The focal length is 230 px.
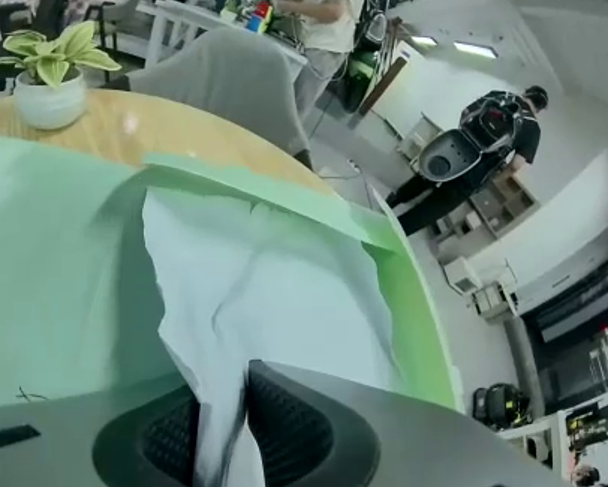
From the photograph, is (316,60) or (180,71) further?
(316,60)

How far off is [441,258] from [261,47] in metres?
2.77

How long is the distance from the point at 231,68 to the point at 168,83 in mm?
183

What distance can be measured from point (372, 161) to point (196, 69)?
263.9 cm

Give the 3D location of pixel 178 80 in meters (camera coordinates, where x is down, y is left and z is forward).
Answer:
(-0.465, 0.322, 0.485)

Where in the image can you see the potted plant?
(51, 66)

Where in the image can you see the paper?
[283, 297]

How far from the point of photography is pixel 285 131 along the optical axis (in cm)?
59.6

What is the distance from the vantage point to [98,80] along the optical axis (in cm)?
109.3

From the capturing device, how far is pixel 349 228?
0.586 feet

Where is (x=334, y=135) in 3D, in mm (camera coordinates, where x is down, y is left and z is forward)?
(-1253, -392, 2561)

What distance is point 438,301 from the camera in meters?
2.04

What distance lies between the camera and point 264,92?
0.57 meters

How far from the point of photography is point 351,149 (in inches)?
105.27

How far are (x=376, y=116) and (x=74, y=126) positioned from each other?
620.2 cm

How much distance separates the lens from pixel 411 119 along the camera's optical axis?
4348mm

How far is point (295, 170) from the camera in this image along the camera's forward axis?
0.25m

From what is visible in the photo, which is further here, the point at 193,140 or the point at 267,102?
the point at 267,102

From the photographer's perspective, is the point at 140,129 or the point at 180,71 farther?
the point at 180,71
